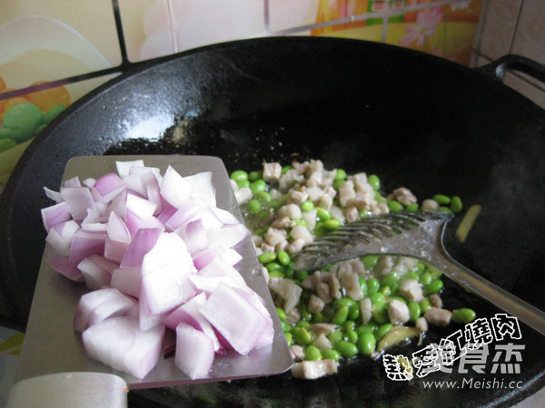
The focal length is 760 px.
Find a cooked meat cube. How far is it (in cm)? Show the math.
Location: (314, 369)
Opposite edges: (292, 372), (336, 365)
Size in pixels = √((336 - 292)² + (372 - 365)²) = 45 px
True size ≈ 2.3 cm
Depth = focal length × true size / size in pixels = 760 × 2.3 / 45 = 38.8 cm
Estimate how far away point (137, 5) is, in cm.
45.6
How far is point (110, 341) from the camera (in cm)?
28.8
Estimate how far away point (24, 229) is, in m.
0.377
